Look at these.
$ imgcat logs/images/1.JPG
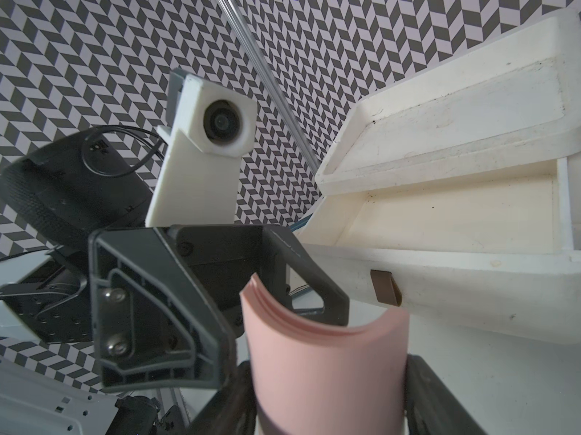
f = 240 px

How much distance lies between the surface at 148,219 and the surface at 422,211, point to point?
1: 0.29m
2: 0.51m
1: 0.29m
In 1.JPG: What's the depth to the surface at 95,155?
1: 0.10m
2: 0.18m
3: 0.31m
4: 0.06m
2: 0.18m
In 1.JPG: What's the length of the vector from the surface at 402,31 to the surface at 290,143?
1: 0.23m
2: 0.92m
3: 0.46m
3: 0.46m
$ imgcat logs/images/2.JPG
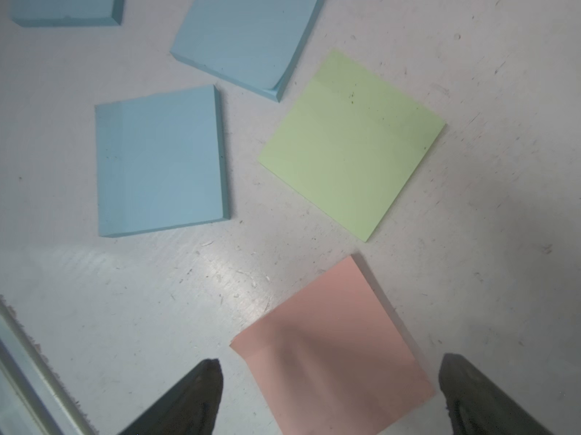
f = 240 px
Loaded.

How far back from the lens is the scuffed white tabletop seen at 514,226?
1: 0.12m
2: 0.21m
1: 0.12m
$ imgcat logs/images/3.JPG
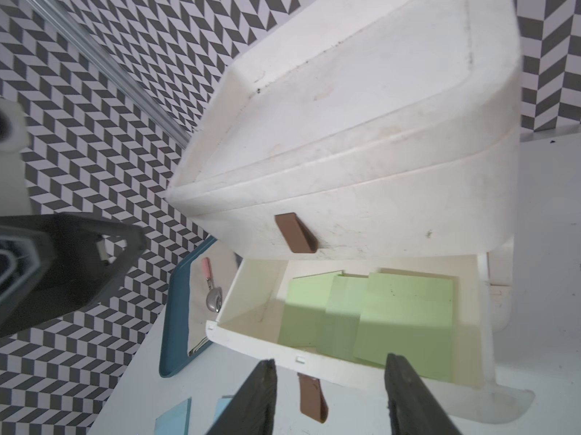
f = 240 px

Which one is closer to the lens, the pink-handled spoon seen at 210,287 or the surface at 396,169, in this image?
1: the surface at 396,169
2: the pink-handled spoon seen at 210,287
1: the surface at 396,169
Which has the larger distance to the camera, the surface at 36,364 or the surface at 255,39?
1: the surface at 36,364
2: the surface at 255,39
1: the surface at 36,364
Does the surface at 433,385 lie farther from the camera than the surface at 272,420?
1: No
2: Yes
2: Yes
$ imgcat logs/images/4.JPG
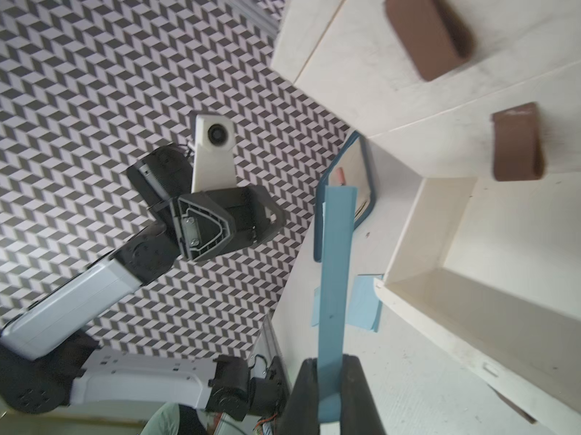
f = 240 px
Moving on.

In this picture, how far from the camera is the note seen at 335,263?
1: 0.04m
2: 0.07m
2: 0.07m
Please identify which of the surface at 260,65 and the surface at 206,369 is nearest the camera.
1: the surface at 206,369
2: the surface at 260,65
1: the surface at 206,369
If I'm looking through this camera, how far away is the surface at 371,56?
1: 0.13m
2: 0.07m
1: 0.13m
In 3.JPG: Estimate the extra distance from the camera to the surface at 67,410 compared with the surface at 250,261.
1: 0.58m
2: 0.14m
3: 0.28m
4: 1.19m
3: 0.28m
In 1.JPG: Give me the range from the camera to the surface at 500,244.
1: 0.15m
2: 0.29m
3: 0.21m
3: 0.21m
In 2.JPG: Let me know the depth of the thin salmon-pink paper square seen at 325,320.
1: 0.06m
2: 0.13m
2: 0.13m
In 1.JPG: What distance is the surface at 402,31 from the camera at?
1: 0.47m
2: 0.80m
1: 0.47m
